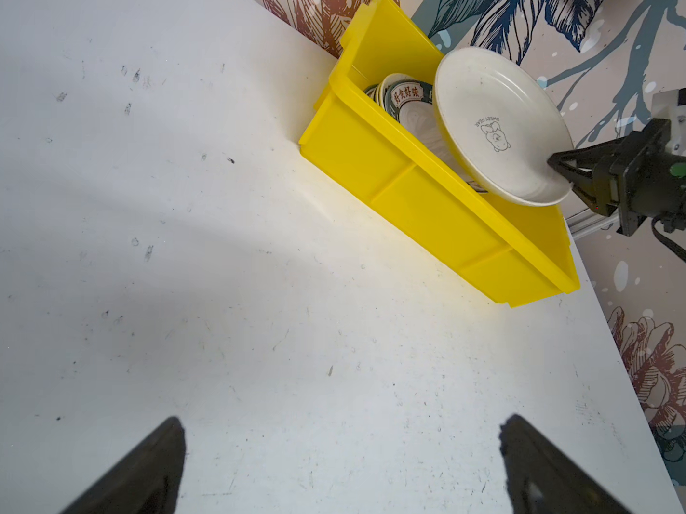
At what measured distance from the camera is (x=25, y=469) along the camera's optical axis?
0.499 ft

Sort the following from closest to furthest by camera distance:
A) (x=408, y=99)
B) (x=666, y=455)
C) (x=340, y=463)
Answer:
(x=340, y=463), (x=408, y=99), (x=666, y=455)

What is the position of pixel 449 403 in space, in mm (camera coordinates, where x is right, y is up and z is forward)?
(106, -136, 330)

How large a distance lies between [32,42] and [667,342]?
1.00 meters

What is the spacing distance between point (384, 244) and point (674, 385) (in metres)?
0.67

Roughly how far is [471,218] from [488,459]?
22.7 centimetres

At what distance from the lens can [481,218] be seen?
335 millimetres

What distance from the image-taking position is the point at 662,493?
1.698ft

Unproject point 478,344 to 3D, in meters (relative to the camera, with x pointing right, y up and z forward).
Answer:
(0.164, -0.098, 0.397)

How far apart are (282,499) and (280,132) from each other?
29.9cm

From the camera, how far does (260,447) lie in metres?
0.21

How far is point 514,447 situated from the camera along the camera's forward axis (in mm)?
90

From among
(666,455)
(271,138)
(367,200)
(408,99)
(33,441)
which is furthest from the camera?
(666,455)

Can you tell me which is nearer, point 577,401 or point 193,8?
point 193,8

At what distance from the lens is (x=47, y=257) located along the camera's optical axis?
0.612 ft

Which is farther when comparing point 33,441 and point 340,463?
point 340,463

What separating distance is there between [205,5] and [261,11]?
7.9 cm

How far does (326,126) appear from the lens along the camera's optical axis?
0.31 meters

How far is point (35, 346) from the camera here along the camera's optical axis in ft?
0.56

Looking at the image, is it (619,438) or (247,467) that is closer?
(247,467)

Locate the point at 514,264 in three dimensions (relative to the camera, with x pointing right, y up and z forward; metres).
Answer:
(0.200, -0.008, 0.383)

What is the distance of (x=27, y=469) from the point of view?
0.500 feet

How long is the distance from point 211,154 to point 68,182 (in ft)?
0.34
